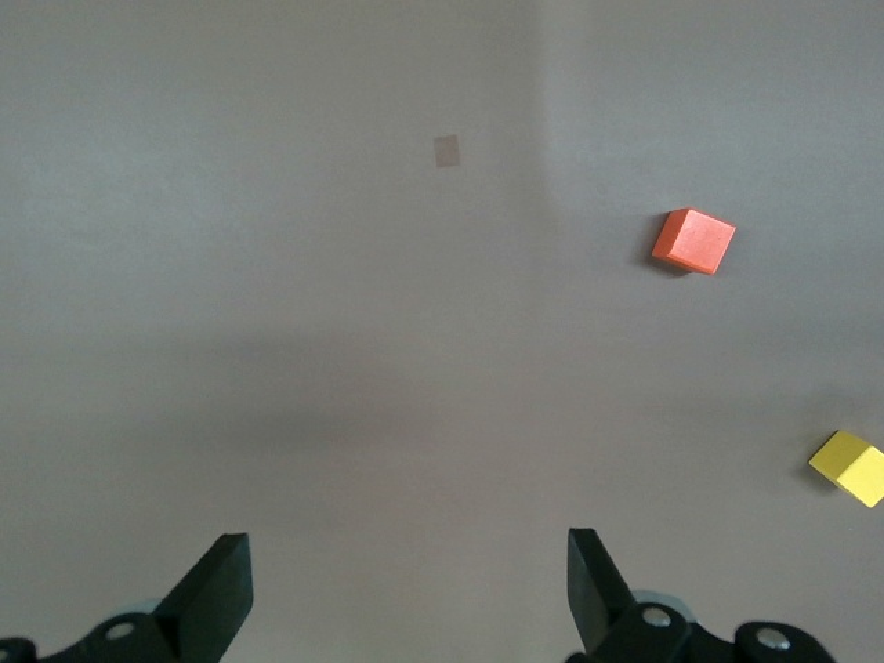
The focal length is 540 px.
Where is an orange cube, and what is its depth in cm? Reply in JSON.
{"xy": [695, 238], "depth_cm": 49.8}
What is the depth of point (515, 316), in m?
0.566
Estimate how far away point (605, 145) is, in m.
0.532
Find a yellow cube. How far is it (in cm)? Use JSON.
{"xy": [848, 462], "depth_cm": 54.5}
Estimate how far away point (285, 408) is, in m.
0.592
